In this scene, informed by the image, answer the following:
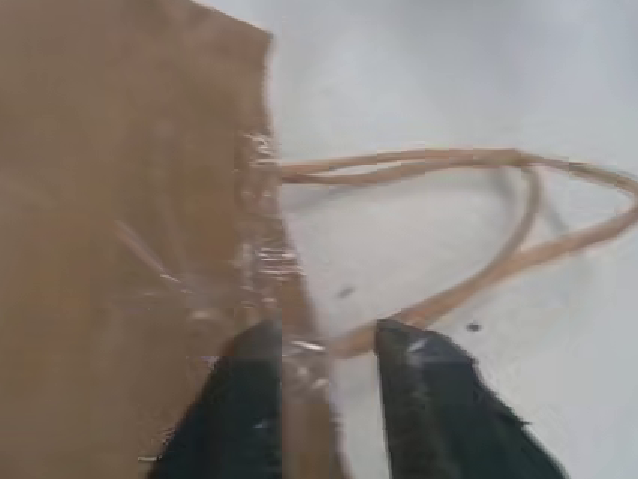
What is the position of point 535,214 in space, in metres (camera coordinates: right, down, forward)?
(0.066, -0.007, 0.187)

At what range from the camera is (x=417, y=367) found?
0.261ft

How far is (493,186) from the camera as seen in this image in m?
0.195

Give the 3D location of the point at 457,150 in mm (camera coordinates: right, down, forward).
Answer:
(47, -30, 206)

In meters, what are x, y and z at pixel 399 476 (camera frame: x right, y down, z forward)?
(0.011, 0.033, 0.080)

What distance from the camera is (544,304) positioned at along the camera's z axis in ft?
0.558

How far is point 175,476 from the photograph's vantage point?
0.063 metres

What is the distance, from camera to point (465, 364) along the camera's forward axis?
81 mm

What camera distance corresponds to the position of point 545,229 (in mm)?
184

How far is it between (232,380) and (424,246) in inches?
4.74

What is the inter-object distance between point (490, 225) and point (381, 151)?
0.046m

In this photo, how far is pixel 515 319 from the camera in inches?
6.62

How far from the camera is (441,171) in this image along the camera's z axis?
0.659 ft

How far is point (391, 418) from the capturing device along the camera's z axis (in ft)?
0.276
